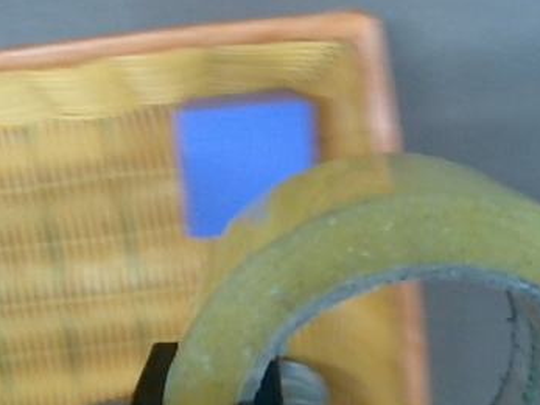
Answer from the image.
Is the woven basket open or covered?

Open

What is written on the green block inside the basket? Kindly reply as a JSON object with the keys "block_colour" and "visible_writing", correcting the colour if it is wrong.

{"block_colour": "blue, not green", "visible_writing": null}

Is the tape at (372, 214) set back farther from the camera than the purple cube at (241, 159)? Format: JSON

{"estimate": false}

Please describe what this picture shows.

A roll of yellowish tape is held in the foreground by a dark gripper, above a woven basket with an orange-brown rim that contains a blue block, on a grey surface.

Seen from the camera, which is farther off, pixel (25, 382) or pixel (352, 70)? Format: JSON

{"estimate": "pixel (25, 382)"}

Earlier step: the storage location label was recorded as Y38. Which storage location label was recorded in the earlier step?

Y38

